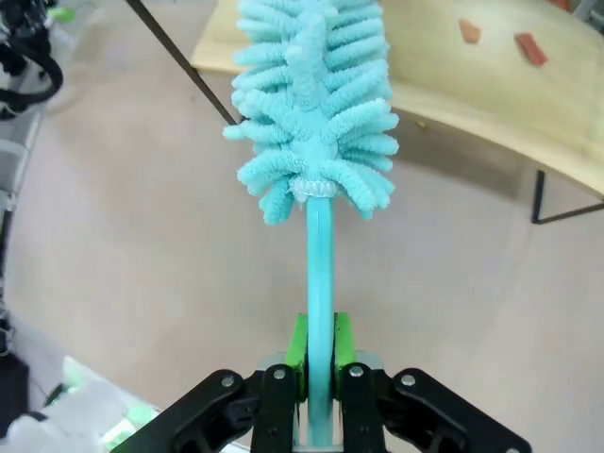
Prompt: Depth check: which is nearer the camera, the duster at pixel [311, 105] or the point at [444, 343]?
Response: duster at pixel [311, 105]

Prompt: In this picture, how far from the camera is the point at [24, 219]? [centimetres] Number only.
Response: 46.1

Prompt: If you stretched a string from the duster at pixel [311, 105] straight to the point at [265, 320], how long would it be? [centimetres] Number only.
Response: 33.0

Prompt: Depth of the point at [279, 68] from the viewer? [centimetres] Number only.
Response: 11.1

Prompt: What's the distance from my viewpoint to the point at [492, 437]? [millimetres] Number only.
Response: 68

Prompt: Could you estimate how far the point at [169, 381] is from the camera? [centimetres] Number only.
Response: 41.2

